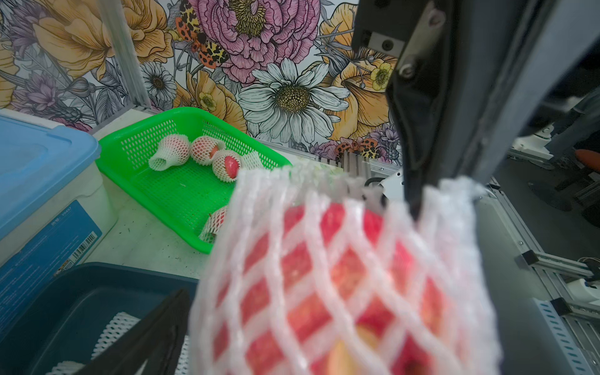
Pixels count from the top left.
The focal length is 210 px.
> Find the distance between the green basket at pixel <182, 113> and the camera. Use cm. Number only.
55.0
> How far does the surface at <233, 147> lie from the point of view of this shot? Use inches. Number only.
21.5
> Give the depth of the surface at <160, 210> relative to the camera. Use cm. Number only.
35.6
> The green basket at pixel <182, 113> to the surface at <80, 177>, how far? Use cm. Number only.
28.7
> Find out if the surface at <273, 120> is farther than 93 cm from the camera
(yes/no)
No.
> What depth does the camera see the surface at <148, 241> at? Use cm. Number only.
41.2
